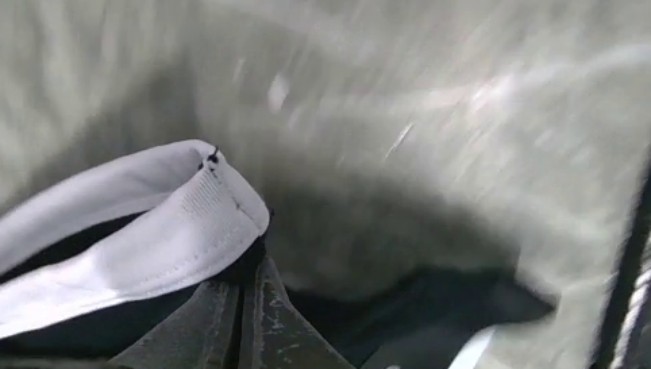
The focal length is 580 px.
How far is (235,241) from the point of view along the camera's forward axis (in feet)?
0.524

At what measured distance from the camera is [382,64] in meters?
0.198

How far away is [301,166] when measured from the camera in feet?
0.691

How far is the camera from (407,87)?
0.663 feet

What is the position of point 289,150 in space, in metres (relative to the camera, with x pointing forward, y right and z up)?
(0.208, -0.013, 0.012)

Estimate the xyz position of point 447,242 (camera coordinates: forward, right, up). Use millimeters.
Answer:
(228, 46, -22)

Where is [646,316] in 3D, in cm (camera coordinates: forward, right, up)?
(24.9, 13.1, -5.5)

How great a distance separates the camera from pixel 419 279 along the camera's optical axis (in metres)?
0.234

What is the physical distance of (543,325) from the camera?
0.813 feet

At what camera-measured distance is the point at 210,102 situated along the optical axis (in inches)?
7.80

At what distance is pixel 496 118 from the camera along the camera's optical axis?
0.687ft

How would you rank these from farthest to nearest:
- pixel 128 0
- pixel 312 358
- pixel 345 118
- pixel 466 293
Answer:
pixel 466 293 > pixel 345 118 > pixel 128 0 > pixel 312 358

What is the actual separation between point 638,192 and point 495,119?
65 mm

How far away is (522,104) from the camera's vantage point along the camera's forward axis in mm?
208

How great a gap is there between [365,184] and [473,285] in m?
0.062

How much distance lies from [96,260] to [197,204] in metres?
0.050

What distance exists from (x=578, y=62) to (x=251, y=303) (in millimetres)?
152

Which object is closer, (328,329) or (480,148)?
(480,148)

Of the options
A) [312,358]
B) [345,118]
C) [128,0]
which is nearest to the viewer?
[312,358]

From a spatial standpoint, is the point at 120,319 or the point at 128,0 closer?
the point at 128,0

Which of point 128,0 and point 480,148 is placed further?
point 480,148

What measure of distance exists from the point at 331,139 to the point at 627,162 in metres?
0.108

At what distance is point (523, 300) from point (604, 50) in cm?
9.9
